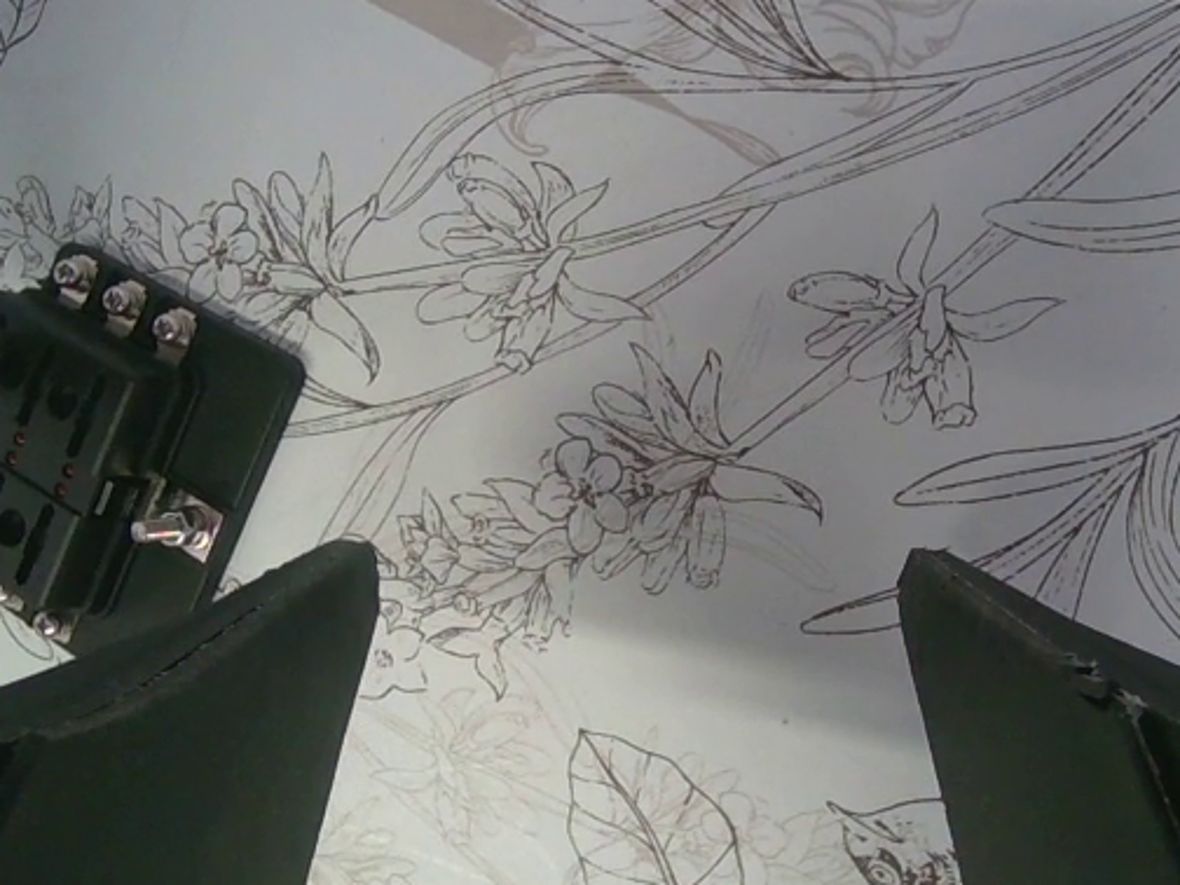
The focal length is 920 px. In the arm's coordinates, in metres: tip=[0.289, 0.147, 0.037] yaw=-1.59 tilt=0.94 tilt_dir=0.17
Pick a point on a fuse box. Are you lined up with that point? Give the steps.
Fuse box: pixel (97, 467)
Where the gripper would land if lowered straight down: (664, 556)
Error right in the image ≈ -0.115 m
Error up in the image ≈ 0.018 m
Image right, in the arm's axes = (cos(yaw), sin(yaw)) = (cos(-1.59), sin(-1.59)) = (-0.019, -1.000)
Image up, in the arm's axes = (-sin(yaw), cos(yaw)) = (1.000, -0.019)
Move = error right × image right + error up × image up = -0.115 × (-0.019, -1.000) + 0.018 × (1.000, -0.019) = (0.020, 0.115) m
New position = tip + move = (0.289, 0.147) + (0.020, 0.115) = (0.309, 0.262) m
Length of the move = √(0.020² + 0.115²) = 0.117 m
Lined up (within 0.02 m)? 0.117 ≥ 0.02, so no
